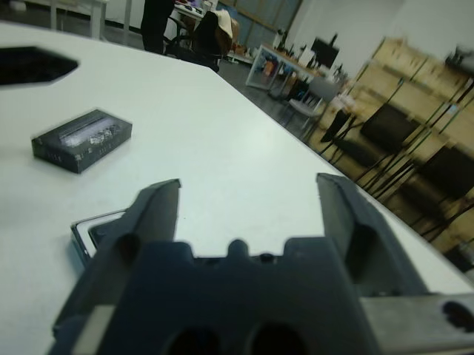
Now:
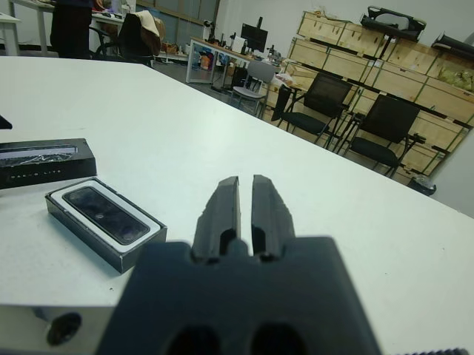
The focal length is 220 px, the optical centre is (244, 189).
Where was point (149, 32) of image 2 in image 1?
[224, 32]
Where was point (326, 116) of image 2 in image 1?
[382, 150]
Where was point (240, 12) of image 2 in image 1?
[315, 26]
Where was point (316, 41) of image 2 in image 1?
[390, 69]
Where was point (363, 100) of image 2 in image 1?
[427, 144]
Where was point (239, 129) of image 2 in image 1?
[290, 160]
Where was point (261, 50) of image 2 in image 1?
[328, 66]
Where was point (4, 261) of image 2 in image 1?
[9, 298]
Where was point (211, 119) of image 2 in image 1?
[263, 143]
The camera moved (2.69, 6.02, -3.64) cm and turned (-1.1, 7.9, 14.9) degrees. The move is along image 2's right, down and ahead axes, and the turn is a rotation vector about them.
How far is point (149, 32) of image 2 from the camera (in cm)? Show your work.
Same point in image 1: (224, 32)
Lens distortion: small
Without the rotation = (224, 32) rotated by (1.1, -7.9, -14.9) degrees = (150, 35)
Disparity in y = 35 - 32 = 3 px, too small to triangulate
Depth by eye: about 209.3 cm
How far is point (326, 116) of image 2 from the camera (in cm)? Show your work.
Same point in image 1: (382, 150)
Lens distortion: small
Without the rotation = (382, 150) rotated by (1.1, -7.9, -14.9) degrees = (330, 120)
Disparity in x = 330 - 326 = 4 px, too small to triangulate
Depth by eye: about 269.1 cm
